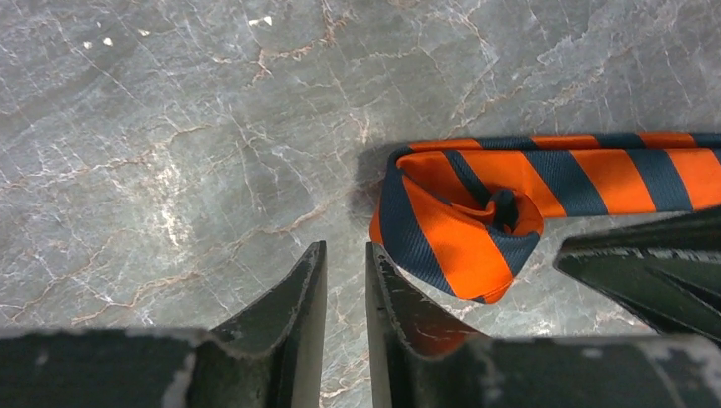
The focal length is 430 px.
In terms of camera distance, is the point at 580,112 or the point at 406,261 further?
the point at 580,112

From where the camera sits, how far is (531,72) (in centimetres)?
20.4

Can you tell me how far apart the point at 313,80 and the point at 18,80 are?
0.109 meters

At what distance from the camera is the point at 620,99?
0.720 ft

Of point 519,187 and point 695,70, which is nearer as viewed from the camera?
point 519,187

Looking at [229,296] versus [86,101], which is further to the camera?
[229,296]

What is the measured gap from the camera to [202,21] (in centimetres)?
16.5

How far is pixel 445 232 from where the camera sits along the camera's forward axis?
0.527 ft

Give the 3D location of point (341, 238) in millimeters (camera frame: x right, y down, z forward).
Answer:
(-9, 16, 198)

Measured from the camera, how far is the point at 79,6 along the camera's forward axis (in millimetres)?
154

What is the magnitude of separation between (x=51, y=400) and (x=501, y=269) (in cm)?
15.2

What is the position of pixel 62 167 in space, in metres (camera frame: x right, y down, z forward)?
(-0.116, -0.014, 0.164)

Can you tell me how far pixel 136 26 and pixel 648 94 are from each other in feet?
0.793

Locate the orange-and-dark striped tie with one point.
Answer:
[465, 212]

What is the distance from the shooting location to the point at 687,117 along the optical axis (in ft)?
0.762

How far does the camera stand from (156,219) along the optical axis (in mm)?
177

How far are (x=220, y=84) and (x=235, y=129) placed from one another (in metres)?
0.019

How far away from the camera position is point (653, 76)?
0.726 feet
